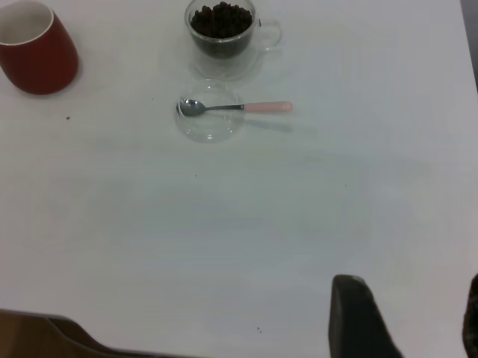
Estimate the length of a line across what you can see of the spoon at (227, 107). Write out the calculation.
Actual size ~ 14.1 cm
Opposite edges: (180, 107), (292, 107)
Apparent size = 292 - 180 = 112 px
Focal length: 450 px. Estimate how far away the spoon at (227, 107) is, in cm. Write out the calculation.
Distance = focal length * actual size / apparent size = 450 * 14.1 / 112 = 56.7 cm
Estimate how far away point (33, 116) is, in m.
0.580
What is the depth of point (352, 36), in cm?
62.9
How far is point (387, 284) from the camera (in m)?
0.465
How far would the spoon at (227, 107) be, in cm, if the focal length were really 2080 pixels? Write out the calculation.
Distance = focal length * actual size / apparent size = 2080 * 14.1 / 112 = 261.9 cm
